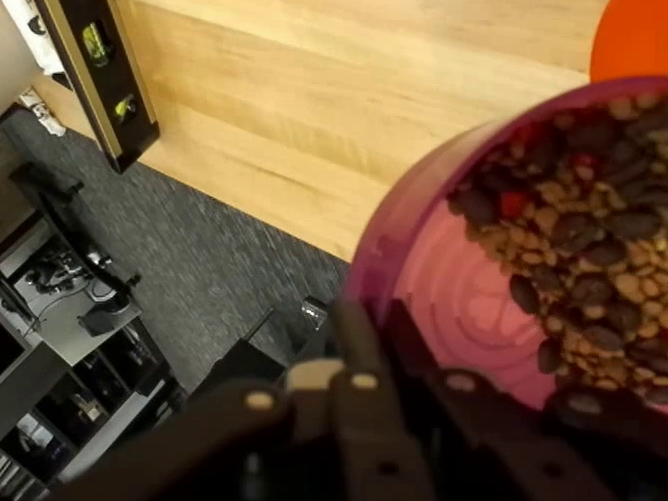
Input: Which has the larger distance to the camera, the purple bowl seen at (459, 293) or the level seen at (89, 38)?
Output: The level
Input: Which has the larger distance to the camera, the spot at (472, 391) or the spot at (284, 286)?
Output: The spot at (284, 286)
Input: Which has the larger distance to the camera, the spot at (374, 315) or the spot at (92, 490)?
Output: The spot at (374, 315)
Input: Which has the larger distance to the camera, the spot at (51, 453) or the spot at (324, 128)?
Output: The spot at (51, 453)
